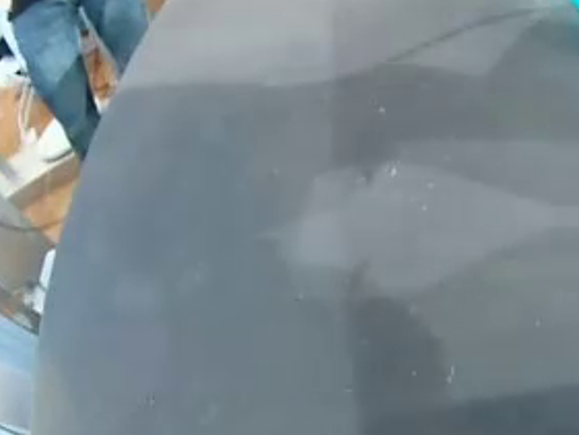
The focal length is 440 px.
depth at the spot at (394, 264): 30.9 cm.
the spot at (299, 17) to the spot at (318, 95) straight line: 18.7 cm.
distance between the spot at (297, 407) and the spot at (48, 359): 24.4 cm.
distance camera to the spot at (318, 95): 43.8 cm.
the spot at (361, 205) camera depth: 34.6 cm.
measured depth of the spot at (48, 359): 34.1 cm.
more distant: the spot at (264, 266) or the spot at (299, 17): The spot at (299, 17).
